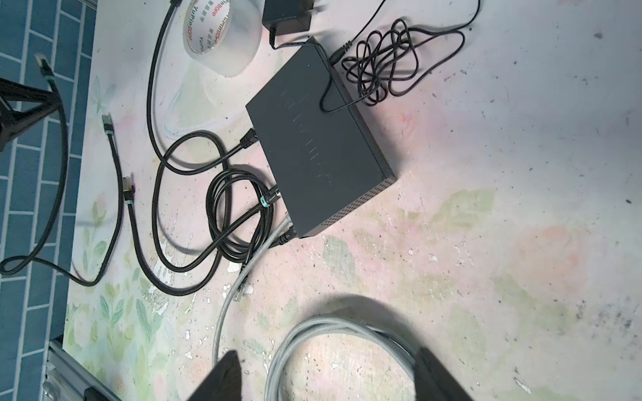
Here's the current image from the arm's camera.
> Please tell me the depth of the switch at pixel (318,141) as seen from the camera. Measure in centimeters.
Roughly 26.1 cm from the viewpoint.
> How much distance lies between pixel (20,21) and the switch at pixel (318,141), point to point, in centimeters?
approx 71.2 cm
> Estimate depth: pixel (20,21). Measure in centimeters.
Roughly 55.1 cm.
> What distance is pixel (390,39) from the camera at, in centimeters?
Depth: 25.6 cm.
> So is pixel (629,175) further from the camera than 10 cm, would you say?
Yes.
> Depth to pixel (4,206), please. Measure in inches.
The camera is 21.3 in from pixel (4,206).
